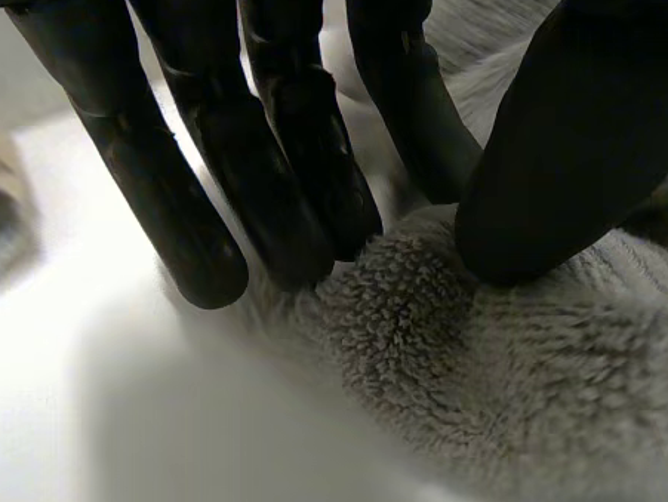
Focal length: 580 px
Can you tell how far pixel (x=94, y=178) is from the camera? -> 12.9 inches.
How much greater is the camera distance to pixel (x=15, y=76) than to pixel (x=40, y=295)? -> 14.0 inches.
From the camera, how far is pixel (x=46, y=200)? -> 12.3 inches.
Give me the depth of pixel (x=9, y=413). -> 6.4 inches.
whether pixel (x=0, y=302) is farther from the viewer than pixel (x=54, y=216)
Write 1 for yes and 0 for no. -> 0
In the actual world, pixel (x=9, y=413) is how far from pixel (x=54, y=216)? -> 5.8 inches.
